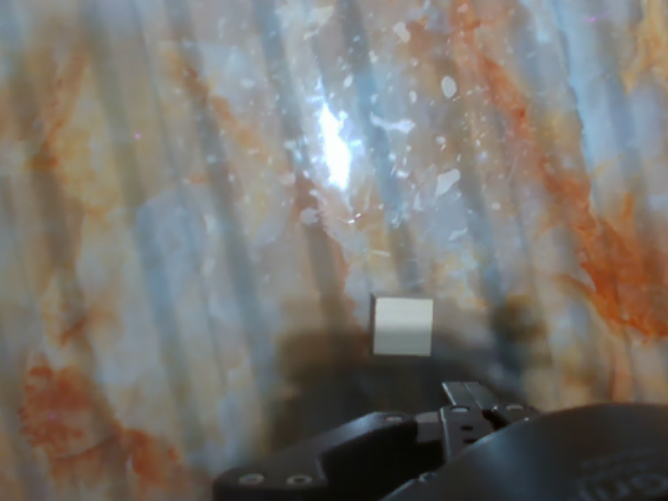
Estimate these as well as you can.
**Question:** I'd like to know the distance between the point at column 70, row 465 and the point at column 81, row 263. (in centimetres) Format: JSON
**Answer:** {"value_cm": 11.0}

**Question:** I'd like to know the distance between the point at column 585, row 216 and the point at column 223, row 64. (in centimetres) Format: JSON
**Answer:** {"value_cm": 21.7}

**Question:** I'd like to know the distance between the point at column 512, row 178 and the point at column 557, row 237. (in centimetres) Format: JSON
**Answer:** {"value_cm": 4.2}

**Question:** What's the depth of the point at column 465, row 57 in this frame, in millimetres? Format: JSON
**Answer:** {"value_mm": 346}

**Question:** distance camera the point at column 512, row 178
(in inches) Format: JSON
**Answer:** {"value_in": 13.7}

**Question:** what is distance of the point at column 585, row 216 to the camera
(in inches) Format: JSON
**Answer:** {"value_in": 13.8}

